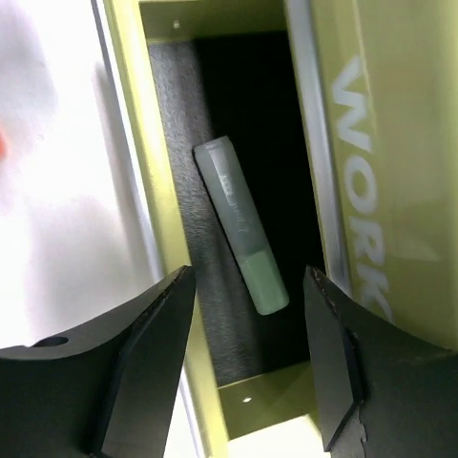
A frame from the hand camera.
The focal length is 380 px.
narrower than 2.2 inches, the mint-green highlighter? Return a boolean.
True
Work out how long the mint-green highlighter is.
I'd say 4.5 inches.
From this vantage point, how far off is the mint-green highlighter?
Looks like 9.0 inches.
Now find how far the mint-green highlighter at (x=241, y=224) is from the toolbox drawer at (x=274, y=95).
Straight line: 3.3 inches.
